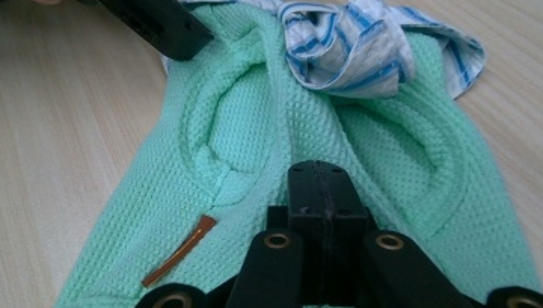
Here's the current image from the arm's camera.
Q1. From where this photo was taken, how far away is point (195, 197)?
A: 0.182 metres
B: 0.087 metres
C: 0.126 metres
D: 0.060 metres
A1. C

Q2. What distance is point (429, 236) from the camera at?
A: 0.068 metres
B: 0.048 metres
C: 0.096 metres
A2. C

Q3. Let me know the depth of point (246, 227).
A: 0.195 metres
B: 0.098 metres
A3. B

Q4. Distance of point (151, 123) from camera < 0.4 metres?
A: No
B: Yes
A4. B

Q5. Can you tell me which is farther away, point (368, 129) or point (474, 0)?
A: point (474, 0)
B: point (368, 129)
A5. A

